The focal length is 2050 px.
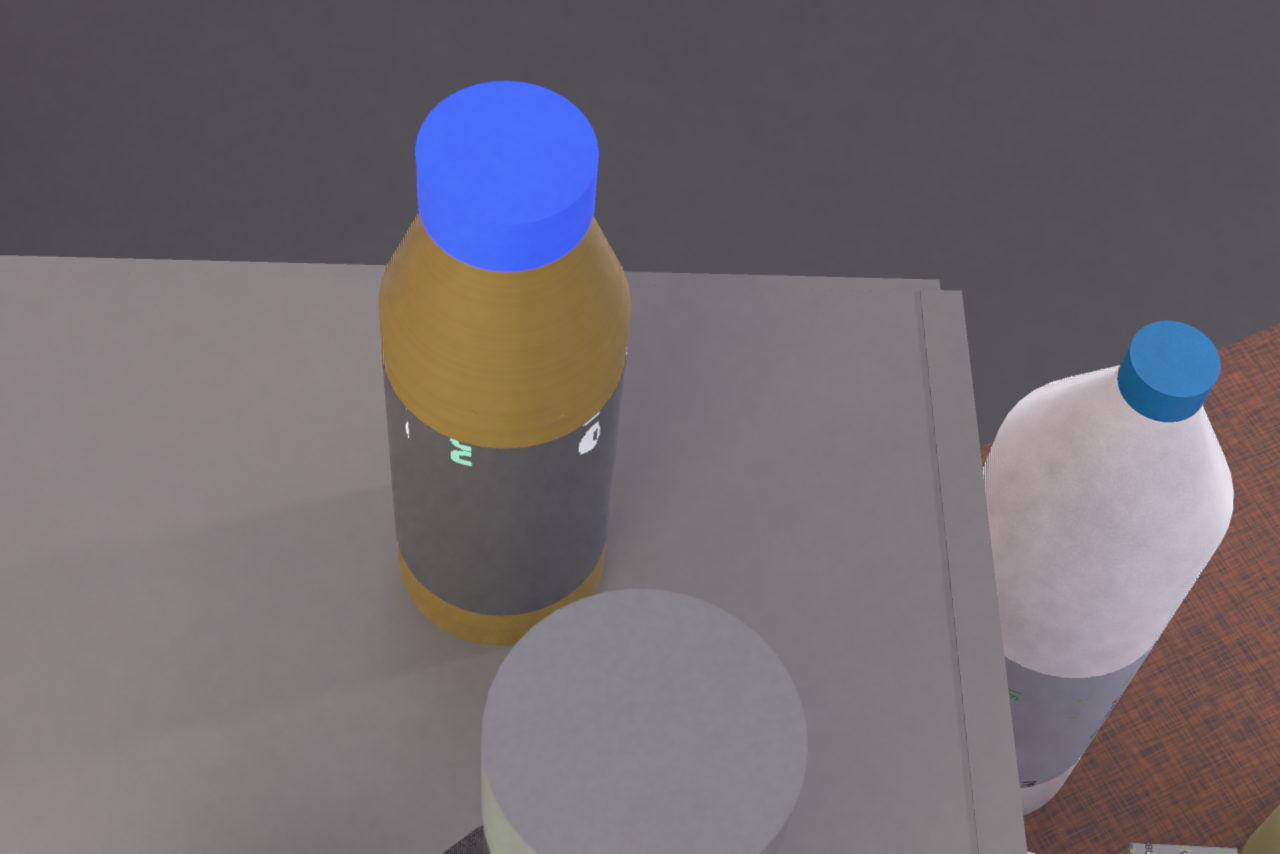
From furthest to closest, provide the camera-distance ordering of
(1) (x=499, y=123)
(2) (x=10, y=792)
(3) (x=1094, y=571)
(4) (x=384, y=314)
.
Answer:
(3) (x=1094, y=571)
(2) (x=10, y=792)
(4) (x=384, y=314)
(1) (x=499, y=123)

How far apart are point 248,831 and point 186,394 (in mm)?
108

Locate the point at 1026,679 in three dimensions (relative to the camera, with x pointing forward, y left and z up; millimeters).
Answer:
(790, -149, -98)

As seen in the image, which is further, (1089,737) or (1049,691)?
(1089,737)

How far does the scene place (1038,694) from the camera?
31.40 inches

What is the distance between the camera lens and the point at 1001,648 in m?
0.451

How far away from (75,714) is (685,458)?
146 mm

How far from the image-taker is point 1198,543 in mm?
717

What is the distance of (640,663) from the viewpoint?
0.191 m

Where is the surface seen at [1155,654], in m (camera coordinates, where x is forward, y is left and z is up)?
(0.963, -0.243, -0.107)

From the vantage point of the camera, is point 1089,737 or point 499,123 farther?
point 1089,737

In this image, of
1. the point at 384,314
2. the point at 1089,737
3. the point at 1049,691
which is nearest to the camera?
the point at 384,314

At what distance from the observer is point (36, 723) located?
16.86 inches

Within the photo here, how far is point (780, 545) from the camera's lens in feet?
1.515

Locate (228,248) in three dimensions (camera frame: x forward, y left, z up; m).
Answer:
(1.789, 0.360, 0.156)

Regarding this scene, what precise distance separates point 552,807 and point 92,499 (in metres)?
0.297

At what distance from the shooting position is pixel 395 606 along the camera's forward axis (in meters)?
0.448

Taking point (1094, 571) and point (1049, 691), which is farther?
point (1049, 691)

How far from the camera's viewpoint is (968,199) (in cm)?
187.1

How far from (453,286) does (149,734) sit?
14.0cm

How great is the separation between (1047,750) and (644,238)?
1.037 metres

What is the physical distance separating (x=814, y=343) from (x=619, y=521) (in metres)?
0.069

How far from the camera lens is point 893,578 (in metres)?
0.459
